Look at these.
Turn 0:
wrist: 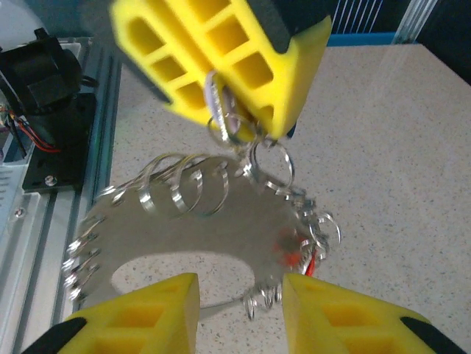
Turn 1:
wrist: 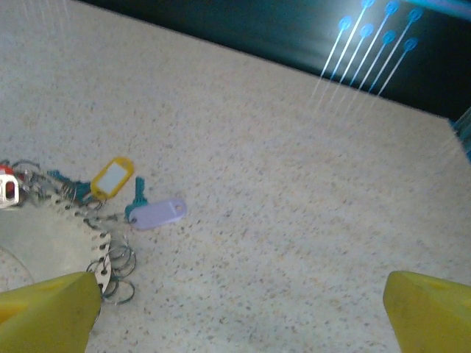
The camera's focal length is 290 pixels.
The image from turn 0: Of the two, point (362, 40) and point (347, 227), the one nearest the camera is point (347, 227).
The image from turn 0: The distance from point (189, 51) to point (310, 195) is 13.0 inches.
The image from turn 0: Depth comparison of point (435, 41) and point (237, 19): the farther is point (435, 41).
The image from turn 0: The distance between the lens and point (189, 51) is 3.3 inches.
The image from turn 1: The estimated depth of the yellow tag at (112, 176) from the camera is 10.2 inches.
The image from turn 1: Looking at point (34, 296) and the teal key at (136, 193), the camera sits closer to point (34, 296).
